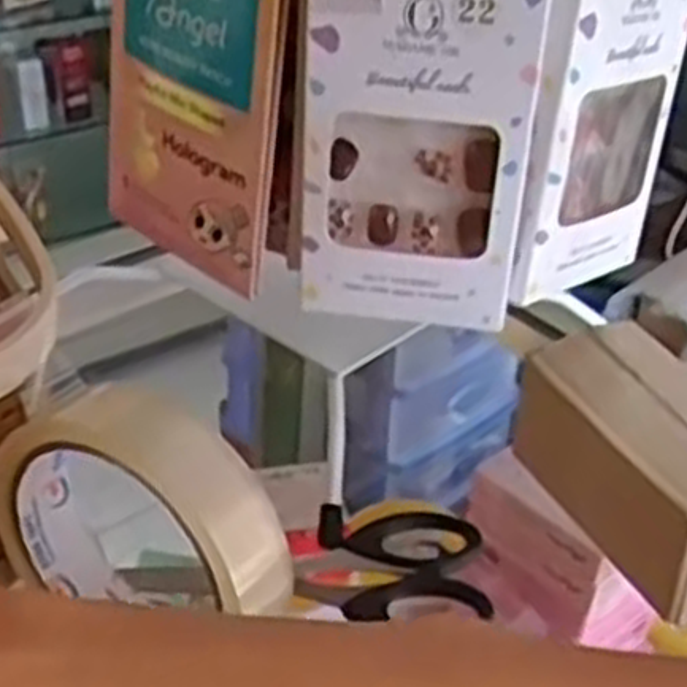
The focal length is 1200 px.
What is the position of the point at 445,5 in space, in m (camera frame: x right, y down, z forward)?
(0.029, -0.095, 0.342)

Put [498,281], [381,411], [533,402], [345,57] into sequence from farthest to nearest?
1. [381,411]
2. [533,402]
3. [498,281]
4. [345,57]

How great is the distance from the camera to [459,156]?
370 mm

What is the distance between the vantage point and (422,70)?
35.3cm

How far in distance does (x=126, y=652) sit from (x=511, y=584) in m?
0.369

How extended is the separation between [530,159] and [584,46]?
1.46 inches

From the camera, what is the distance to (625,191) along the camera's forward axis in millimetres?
422

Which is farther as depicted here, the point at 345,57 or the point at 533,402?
the point at 533,402

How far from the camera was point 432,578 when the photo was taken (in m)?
0.408

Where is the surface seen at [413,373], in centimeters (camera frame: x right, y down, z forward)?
(4.3, 1.8, 72.6)

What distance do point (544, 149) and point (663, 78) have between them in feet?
0.203

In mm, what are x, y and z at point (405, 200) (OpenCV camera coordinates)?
(20, -46, 385)

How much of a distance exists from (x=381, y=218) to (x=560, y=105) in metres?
0.066

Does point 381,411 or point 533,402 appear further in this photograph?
point 381,411

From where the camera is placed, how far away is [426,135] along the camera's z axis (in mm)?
370

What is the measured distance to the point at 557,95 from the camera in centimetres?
36.8

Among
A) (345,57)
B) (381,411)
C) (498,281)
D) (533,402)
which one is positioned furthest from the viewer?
(381,411)

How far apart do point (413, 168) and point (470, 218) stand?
0.079ft

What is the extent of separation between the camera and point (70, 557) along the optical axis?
1.257 feet

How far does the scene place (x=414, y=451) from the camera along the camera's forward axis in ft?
2.449

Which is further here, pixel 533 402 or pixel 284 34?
pixel 533 402

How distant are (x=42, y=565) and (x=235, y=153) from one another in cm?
14.3

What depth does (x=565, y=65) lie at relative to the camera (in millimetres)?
364
